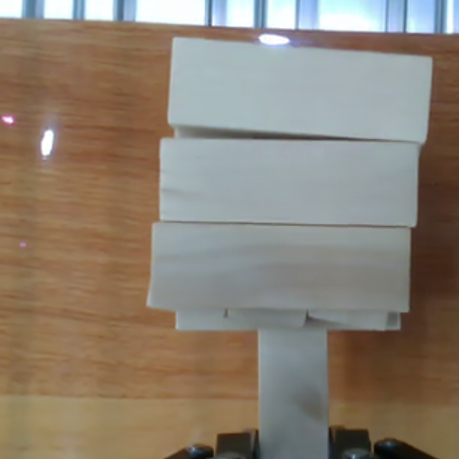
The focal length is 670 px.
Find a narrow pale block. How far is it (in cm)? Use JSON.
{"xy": [256, 88], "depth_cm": 19.5}
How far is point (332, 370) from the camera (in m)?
0.296
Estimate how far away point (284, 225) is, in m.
0.197
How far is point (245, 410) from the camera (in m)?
0.295
